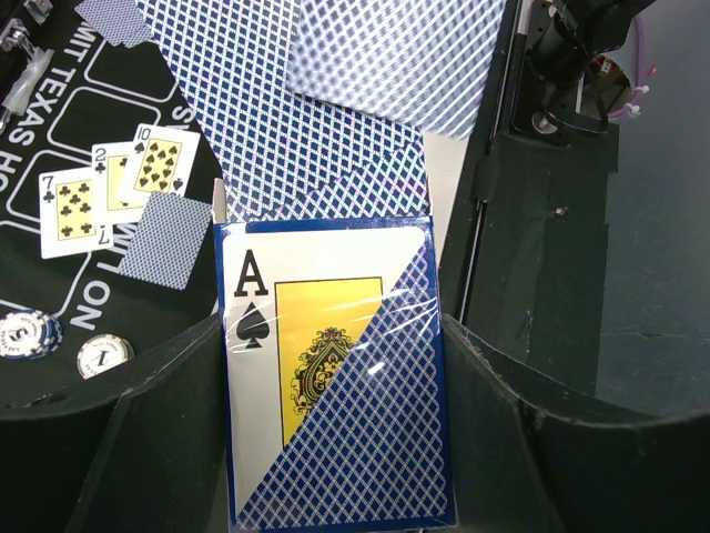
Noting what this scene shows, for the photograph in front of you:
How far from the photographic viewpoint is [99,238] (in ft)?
1.312

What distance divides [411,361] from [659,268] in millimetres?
463

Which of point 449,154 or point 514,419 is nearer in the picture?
point 514,419

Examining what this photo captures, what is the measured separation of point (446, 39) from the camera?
13.7cm

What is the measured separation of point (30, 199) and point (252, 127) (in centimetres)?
38.2

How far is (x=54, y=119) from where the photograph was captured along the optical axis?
1.410ft

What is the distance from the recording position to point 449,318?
138mm

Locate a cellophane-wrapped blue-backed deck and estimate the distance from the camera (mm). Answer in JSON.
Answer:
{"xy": [345, 445], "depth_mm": 124}

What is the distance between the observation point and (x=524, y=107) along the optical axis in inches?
19.00

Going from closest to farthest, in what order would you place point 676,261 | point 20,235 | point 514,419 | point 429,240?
point 514,419, point 429,240, point 20,235, point 676,261

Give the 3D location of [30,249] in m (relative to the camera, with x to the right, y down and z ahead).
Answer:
(-0.292, -0.020, 0.391)

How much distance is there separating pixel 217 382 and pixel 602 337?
43.3 centimetres

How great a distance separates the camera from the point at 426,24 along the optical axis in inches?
5.39

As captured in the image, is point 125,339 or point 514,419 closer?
point 514,419

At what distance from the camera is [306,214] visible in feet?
0.429

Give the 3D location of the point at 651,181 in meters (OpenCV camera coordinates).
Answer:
(0.332, -0.100, 0.479)

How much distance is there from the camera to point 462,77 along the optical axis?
0.139 meters

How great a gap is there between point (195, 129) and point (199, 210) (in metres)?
0.090
